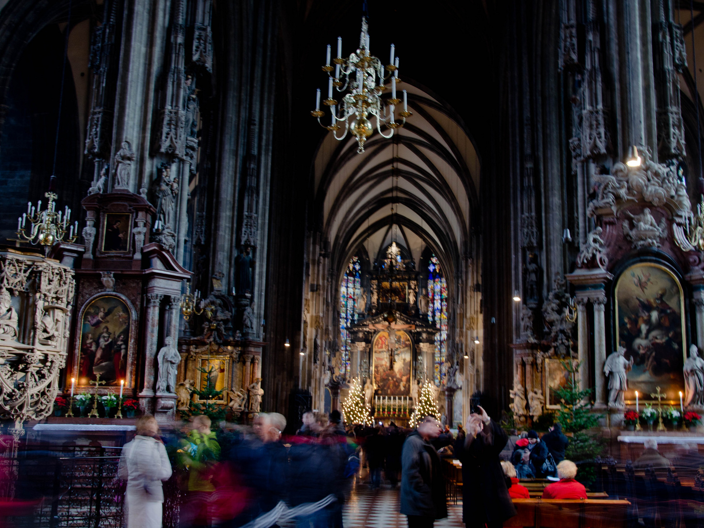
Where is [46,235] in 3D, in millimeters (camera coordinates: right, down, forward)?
(-6031, -565, 14187)

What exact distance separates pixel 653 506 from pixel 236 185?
16182 mm

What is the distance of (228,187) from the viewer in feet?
68.1

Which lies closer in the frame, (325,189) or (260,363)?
(260,363)

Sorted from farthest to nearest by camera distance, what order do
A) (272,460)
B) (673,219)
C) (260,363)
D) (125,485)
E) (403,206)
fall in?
(403,206), (260,363), (673,219), (125,485), (272,460)

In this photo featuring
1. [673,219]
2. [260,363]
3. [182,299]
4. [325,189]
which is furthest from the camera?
[325,189]

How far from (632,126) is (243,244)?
37.1 ft

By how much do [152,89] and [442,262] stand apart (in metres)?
42.1

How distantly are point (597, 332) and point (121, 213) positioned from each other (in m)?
8.58

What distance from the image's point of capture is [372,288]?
56571 mm

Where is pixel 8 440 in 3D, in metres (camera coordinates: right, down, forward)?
(-3.88, 2.00, 8.12)

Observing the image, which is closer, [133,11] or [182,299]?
[133,11]

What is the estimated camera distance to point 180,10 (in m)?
13.7

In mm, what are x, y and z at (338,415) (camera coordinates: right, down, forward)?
(-200, 2260, 10632)

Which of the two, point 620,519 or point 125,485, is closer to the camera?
point 620,519

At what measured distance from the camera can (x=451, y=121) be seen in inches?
1418

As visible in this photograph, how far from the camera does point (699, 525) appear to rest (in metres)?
6.00

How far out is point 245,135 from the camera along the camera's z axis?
2173 centimetres

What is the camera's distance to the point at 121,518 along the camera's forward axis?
790cm

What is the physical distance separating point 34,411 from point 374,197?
41654 mm

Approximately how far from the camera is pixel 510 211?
2493 centimetres

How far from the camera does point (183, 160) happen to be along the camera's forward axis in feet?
44.8

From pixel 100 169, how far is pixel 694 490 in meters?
10.6
